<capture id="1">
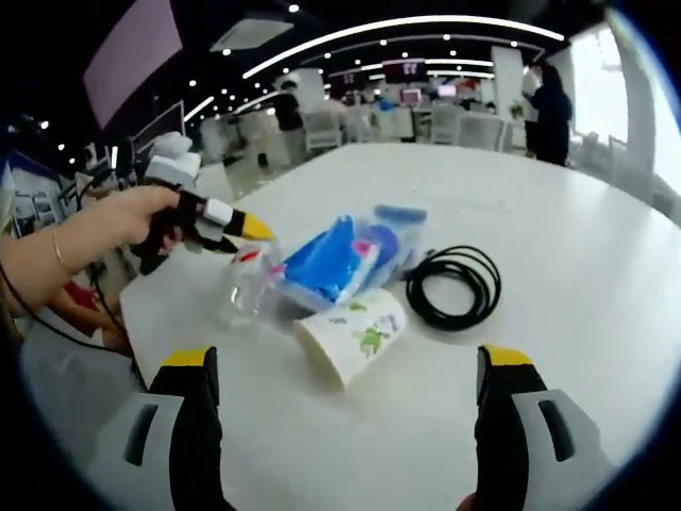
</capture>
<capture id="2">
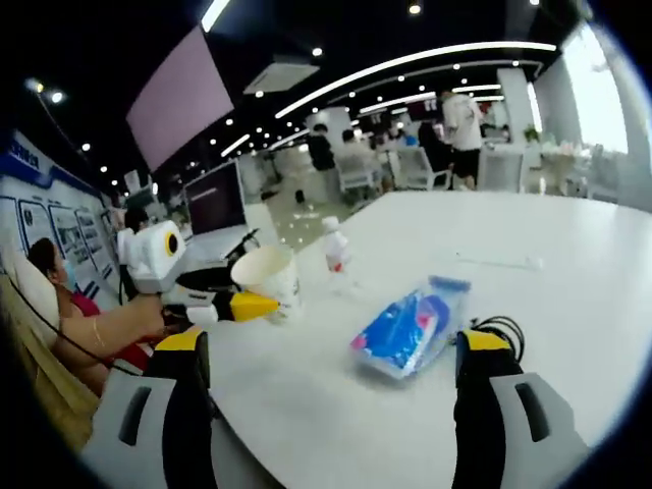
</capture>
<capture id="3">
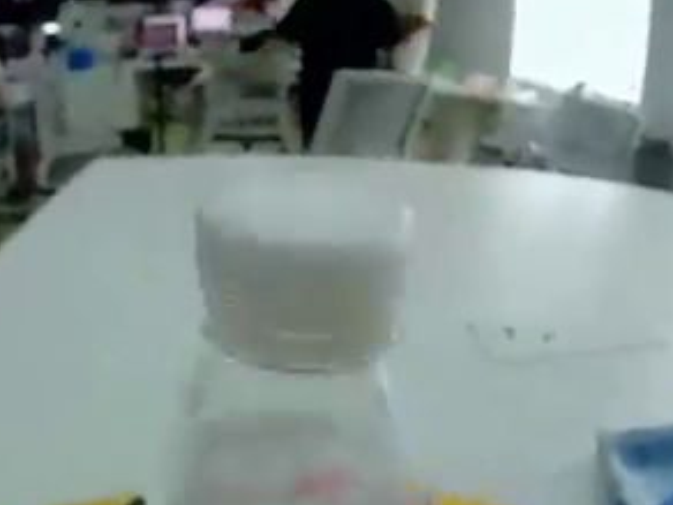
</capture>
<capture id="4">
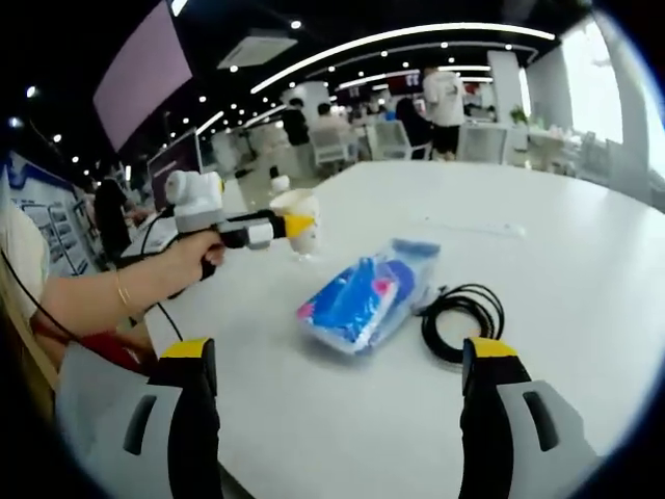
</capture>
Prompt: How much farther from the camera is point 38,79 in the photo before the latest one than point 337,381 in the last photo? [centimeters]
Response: 224.2 cm.

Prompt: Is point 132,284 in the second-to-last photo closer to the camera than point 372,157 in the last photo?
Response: Yes.

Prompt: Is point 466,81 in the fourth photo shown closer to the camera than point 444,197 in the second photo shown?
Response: No.

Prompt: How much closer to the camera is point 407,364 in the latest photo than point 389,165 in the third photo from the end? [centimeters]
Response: 317.6 cm.

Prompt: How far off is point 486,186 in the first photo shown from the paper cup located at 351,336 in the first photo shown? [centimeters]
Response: 50.2 cm.

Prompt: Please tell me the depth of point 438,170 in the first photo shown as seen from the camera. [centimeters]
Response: 57.7 cm.

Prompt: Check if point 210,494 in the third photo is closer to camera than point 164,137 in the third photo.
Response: Yes.

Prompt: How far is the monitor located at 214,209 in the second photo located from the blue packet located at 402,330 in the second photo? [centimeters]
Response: 70.6 cm.

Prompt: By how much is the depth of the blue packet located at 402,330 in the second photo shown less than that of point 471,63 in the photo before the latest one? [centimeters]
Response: 453.0 cm.

